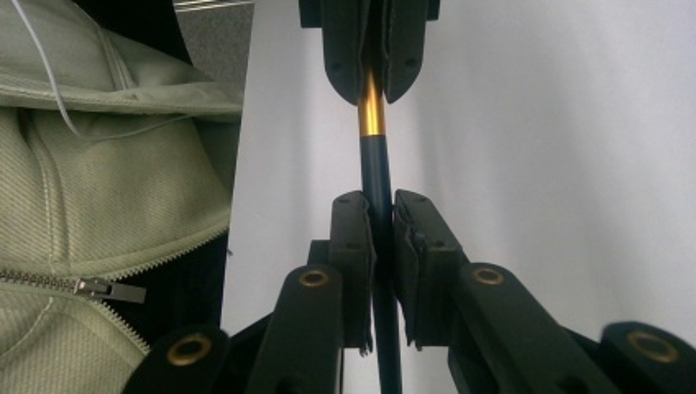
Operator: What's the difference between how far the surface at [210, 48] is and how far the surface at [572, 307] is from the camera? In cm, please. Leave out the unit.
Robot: 96.3
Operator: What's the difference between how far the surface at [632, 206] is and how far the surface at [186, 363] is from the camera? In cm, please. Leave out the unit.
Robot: 11.5
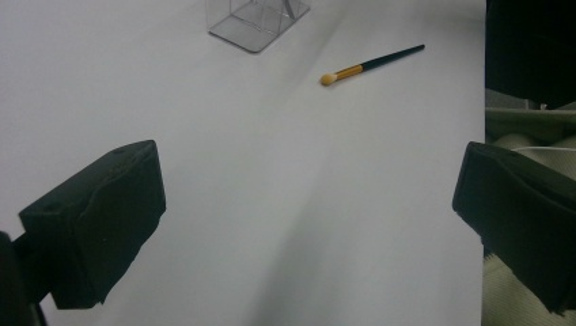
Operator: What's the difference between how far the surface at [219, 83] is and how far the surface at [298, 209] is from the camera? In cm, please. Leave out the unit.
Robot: 5.7
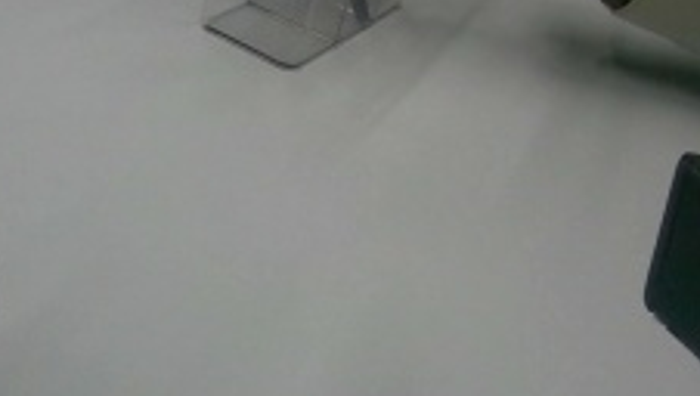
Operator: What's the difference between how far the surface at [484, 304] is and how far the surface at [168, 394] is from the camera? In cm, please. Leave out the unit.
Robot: 5.8
